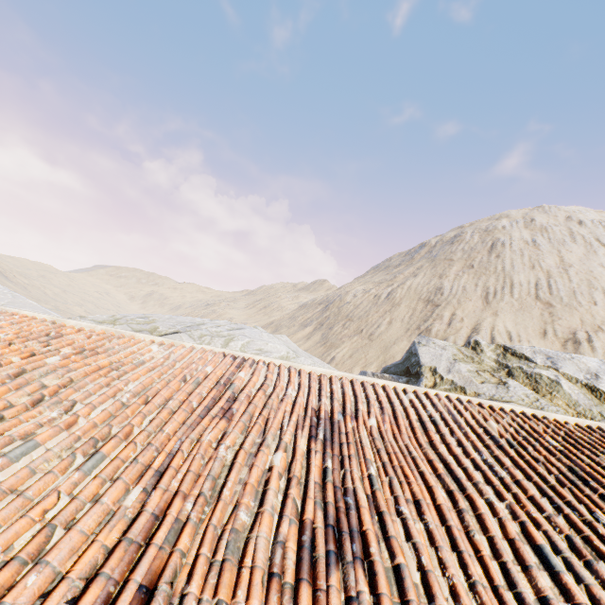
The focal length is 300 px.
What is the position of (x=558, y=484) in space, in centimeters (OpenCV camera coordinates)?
(292, 208, 346)

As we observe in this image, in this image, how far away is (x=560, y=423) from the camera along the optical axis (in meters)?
5.12

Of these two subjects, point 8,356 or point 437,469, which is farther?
point 8,356

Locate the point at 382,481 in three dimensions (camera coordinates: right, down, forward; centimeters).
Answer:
(78, 176, 297)

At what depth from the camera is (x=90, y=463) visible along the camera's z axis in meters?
2.50

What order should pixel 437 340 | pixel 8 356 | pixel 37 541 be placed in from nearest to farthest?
pixel 37 541 → pixel 8 356 → pixel 437 340

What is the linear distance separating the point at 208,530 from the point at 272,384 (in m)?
2.56

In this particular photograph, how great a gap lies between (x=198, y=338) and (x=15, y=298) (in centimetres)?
1398

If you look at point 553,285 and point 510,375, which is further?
point 553,285

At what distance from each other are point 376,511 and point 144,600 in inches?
69.9

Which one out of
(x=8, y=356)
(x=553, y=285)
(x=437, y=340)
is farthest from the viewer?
(x=553, y=285)

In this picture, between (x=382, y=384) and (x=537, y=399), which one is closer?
(x=382, y=384)

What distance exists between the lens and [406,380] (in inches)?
575

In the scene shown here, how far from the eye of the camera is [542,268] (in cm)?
4462

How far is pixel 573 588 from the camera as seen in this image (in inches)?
86.0

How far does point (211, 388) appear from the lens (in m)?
4.18

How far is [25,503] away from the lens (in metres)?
2.14

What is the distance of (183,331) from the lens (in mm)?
16688

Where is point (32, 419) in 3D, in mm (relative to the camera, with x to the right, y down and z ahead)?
(-2649, 1146, 2969)

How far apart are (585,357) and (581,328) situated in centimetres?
2631

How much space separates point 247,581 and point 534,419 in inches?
207

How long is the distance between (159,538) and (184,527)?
17cm

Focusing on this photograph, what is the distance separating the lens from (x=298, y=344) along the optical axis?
48594mm
